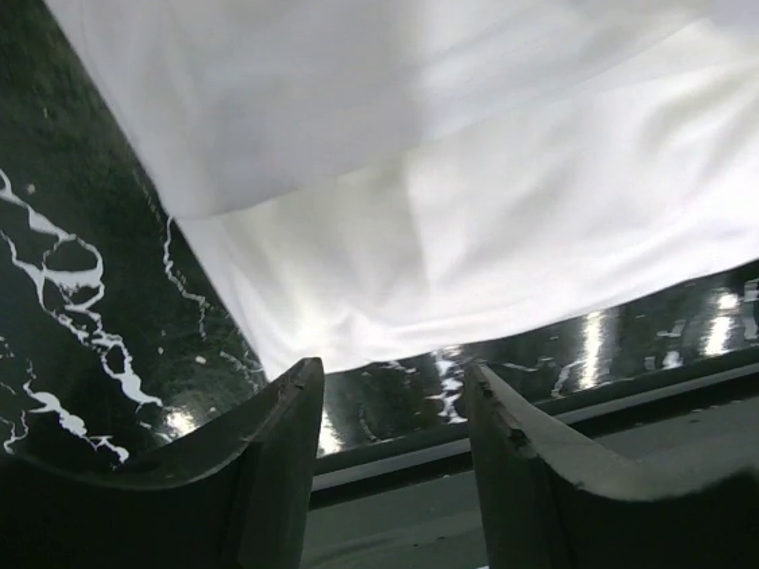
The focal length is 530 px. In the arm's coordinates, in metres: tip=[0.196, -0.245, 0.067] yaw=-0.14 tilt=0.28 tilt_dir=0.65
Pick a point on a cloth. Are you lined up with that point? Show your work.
Cloth: at (401, 169)
Where the gripper would land: (369, 283)
Error right in the picture ≈ 0.010 m
Error up in the picture ≈ 0.043 m
Picture right, in the arm's axes = (cos(yaw), sin(yaw)) = (cos(-0.14), sin(-0.14)) = (0.990, -0.140)
Picture up, in the arm's axes = (-sin(yaw), cos(yaw)) = (0.140, 0.990)
Move = error right × picture right + error up × picture up = 0.010 × (0.990, -0.140) + 0.043 × (0.140, 0.990) = (0.016, 0.041) m
Goal = tip + move = (0.196, -0.245) + (0.016, 0.041) = (0.212, -0.204) m
Length of the move = √(0.016² + 0.041²) = 0.044 m
Lined up (within 0.02 m)? 0.044 ≥ 0.02, so no
